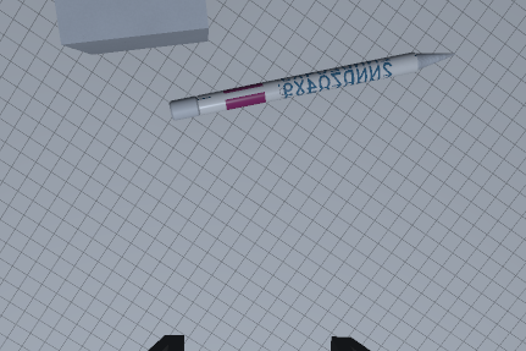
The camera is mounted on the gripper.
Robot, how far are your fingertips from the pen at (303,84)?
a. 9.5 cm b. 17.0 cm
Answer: b. 17.0 cm
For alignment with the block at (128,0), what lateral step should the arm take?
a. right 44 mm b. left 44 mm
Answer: b. left 44 mm
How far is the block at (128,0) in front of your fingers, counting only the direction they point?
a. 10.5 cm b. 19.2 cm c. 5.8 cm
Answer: a. 10.5 cm
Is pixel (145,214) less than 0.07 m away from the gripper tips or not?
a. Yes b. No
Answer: b. No
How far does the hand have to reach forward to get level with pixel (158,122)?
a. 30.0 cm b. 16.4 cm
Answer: b. 16.4 cm
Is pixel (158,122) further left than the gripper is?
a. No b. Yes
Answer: b. Yes
